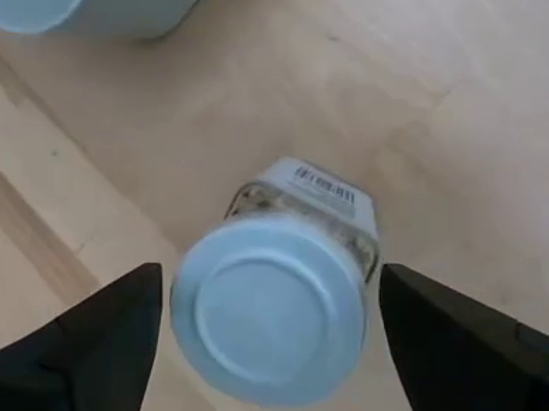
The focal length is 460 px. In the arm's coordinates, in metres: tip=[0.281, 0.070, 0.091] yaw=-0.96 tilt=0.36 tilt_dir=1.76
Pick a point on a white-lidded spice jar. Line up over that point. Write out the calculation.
White-lidded spice jar: at (268, 314)
Going straight down, the gripper lands at: (272, 278)
Error right in the picture ≈ 0.003 m
Error up in the picture ≈ -0.003 m
Picture right, in the arm's axes = (cos(yaw), sin(yaw)) = (cos(-0.96), sin(-0.96)) = (0.574, -0.819)
Picture up, in the arm's axes = (-sin(yaw), cos(yaw)) = (0.819, 0.574)
Move = error right × picture right + error up × picture up = 0.003 × (0.574, -0.819) + (-0.003) × (0.819, 0.574) = (-0.001, -0.004) m
Goal = tip + move = (0.281, 0.070) + (-0.001, -0.004) = (0.280, 0.066) m
Distance to move = √((-0.001)² + (-0.004)²) = 0.004 m
Already lined up (within 0.02 m)? 0.004 < 0.02, so yes
